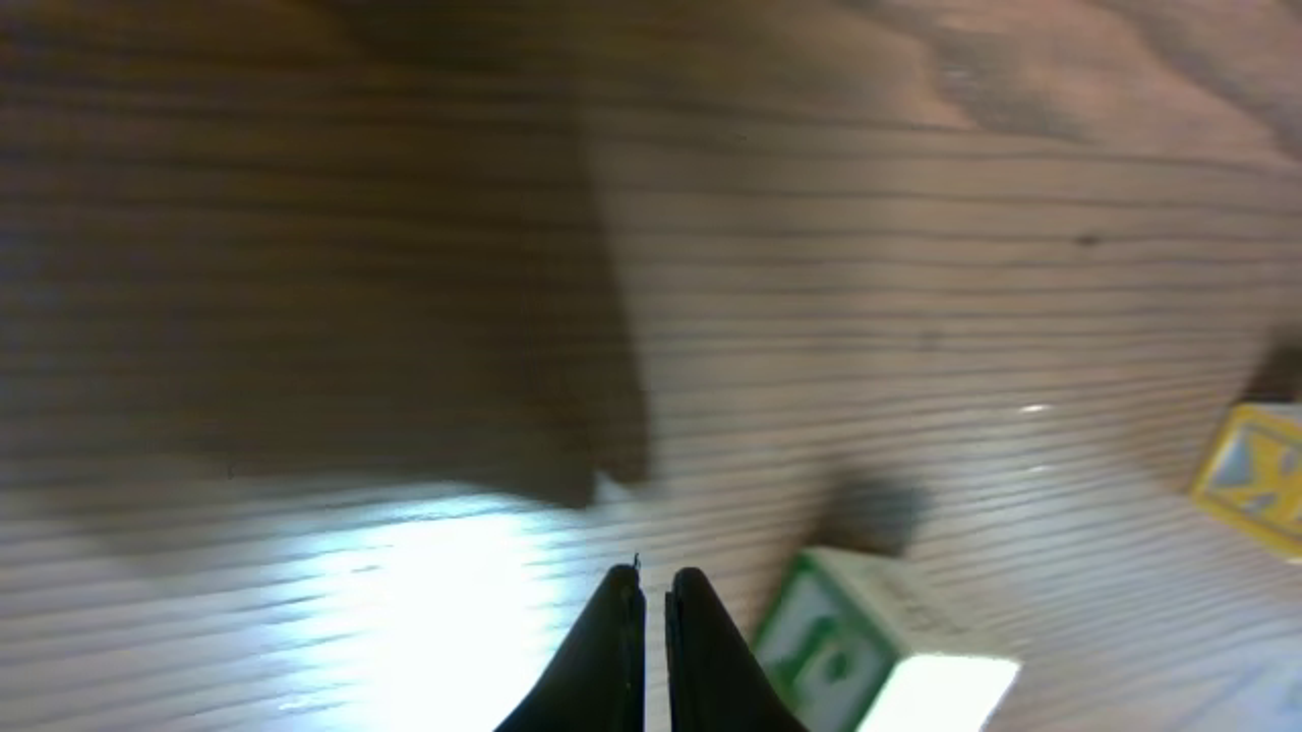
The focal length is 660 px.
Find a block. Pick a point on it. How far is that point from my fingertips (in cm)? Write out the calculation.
Where the fingertips would meet: pixel (648, 601), depth ≈ 9.5 cm
Block: pixel (1250, 476), depth ≈ 17.3 cm
Forward = object depth - fingertip depth = 17.3 - 9.5 = 7.8 cm
Right of the fingertips ≈ 15.8 cm
Down from the fingertips ≈ -0.5 cm
Total distance = √(forward² + right² + down²) = √(7.8² + 15.8² + (-0.5)²) = 17.6 cm
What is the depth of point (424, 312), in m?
0.085
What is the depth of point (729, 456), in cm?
11.4
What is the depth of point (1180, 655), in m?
0.228
